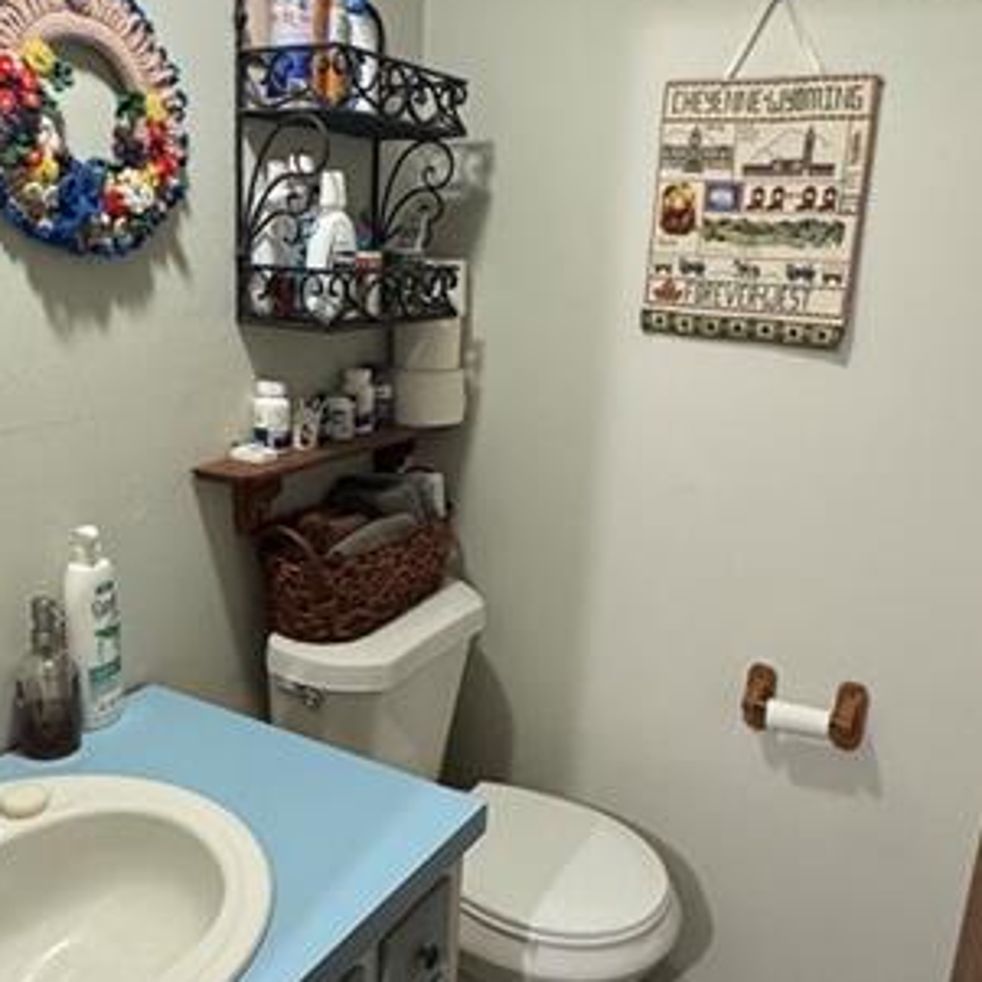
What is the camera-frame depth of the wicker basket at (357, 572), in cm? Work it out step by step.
Edges: (262, 577), (449, 577)
Physical size parallel to the image plane ≈ 30.4 cm
Size in the image = 449 - 262 = 187 px
Focal length ≈ 990 px
Depth = focal length * physical size / size in the image = 990 * 30.4 / 187 = 160.9 cm
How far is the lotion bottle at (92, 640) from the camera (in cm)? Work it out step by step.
Edges: (80, 526), (107, 724)
Physical size parallel to the image plane ≈ 26.6 cm
Size in the image = sqrt((107 - 80)^2 + (724 - 526)^2) = 200 px
Depth = focal length * physical size / size in the image = 990 * 26.6 / 200 = 131.7 cm
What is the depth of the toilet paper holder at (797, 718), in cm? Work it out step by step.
Edges: (740, 697), (869, 722)
Physical size parallel to the image plane ≈ 22.0 cm
Size in the image = sqrt((869 - 740)^2 + (722 - 697)^2) = 131 px
Depth = focal length * physical size / size in the image = 990 * 22.0 / 131 = 166.3 cm
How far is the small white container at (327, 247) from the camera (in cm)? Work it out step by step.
Edges: (333, 169), (329, 323)
Physical size parallel to the image plane ≈ 23.3 cm
Size in the image = sqrt((333 - 329)^2 + (323 - 169)^2) = 154 px
Depth = focal length * physical size / size in the image = 990 * 23.3 / 154 = 149.8 cm
